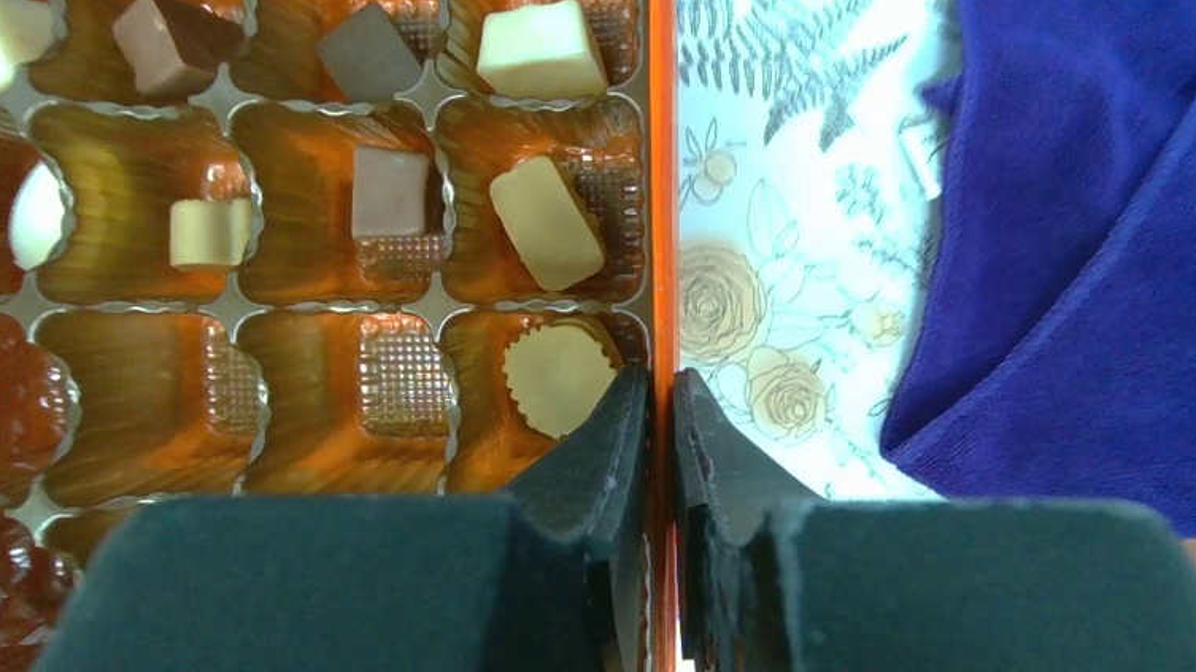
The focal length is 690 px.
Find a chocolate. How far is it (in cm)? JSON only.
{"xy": [173, 37], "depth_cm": 16.7}
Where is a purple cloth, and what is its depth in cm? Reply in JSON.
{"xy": [1118, 377], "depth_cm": 19.9}
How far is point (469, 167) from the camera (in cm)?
17.9
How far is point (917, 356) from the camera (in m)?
0.222
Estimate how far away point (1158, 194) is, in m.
0.193
